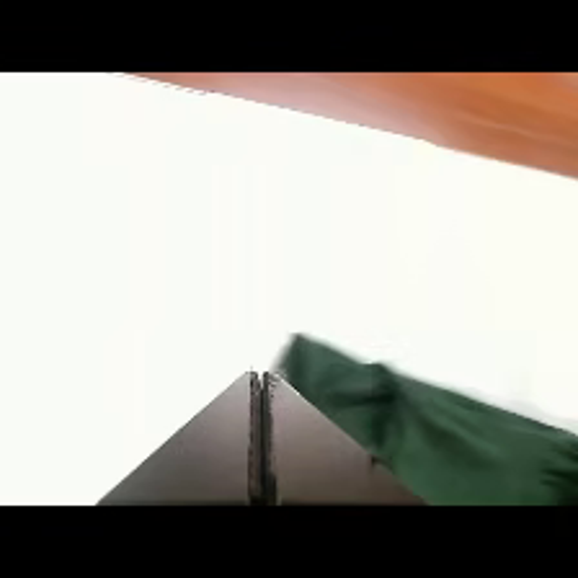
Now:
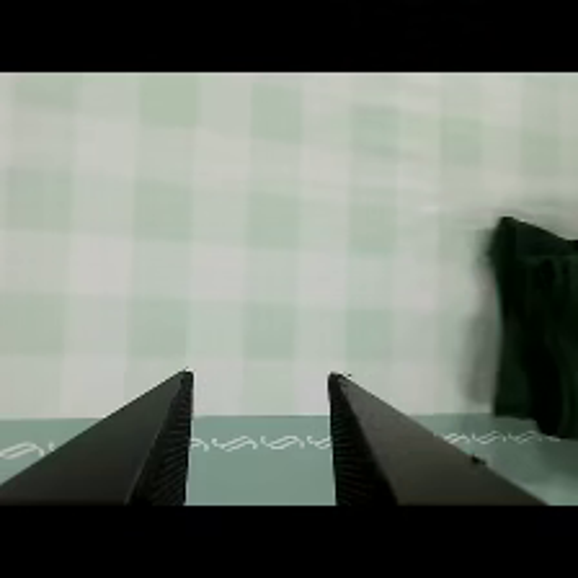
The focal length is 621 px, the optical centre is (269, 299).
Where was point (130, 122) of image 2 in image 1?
out of view
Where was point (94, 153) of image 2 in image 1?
out of view
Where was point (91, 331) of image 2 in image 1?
out of view
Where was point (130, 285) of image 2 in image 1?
out of view
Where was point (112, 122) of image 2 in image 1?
out of view
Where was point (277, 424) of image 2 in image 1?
out of view
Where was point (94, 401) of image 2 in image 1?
out of view
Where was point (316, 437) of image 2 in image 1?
out of view
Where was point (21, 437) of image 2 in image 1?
out of view
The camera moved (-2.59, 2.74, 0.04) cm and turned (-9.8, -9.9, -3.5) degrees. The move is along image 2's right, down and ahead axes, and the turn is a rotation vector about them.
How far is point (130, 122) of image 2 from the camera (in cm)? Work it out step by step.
Same point in image 1: out of view, so can't triangulate
Depth by eye ≈ 40.8 cm
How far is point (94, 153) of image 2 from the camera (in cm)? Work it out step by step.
Same point in image 1: out of view, so can't triangulate
Depth by eye ≈ 40.0 cm
